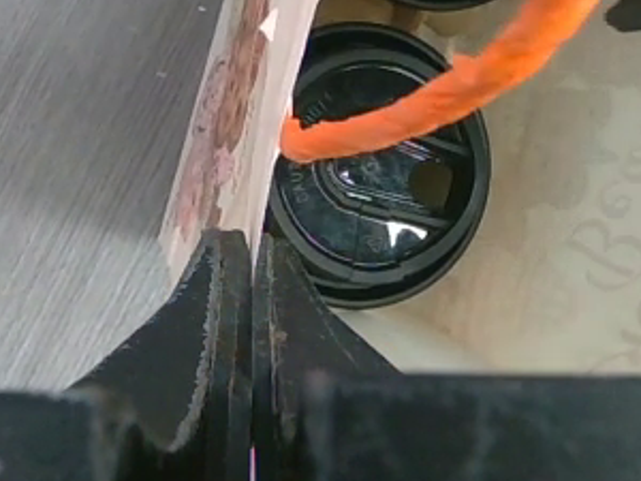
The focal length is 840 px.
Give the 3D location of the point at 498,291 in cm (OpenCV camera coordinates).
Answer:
(6.1, 1.7, 29.6)

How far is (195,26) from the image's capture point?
36.7cm

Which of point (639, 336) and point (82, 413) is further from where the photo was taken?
point (639, 336)

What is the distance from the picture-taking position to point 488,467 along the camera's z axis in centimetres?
3.4

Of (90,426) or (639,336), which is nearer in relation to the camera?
(90,426)

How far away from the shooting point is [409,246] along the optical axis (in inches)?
10.10

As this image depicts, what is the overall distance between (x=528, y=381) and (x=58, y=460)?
20 mm

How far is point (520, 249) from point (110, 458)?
26.5cm

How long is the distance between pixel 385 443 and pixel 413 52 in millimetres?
229

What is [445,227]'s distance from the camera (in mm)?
257

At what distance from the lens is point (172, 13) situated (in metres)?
0.36

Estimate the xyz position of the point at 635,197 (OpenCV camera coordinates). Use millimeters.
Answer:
(93, -13, 255)

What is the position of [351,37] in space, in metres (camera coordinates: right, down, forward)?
(0.009, -0.061, 0.249)

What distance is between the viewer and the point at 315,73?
0.799 feet

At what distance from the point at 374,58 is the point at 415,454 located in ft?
0.73

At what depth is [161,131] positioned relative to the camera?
373mm

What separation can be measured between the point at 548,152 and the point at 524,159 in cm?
1.1

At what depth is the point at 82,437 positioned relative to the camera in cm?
3.7

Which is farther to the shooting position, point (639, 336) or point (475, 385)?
point (639, 336)

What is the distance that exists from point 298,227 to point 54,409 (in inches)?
8.17

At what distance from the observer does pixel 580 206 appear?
274 millimetres
